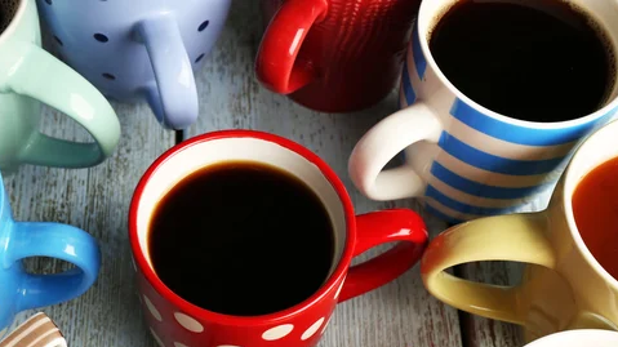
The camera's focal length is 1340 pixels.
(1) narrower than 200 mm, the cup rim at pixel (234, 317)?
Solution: yes
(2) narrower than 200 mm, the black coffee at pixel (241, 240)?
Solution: yes
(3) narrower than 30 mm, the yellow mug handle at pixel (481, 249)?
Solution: no
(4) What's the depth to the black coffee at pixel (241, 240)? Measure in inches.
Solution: 21.2 in
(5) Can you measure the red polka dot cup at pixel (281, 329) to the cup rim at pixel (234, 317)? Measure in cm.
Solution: 2.0 cm
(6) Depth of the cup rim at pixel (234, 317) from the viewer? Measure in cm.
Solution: 48.8 cm
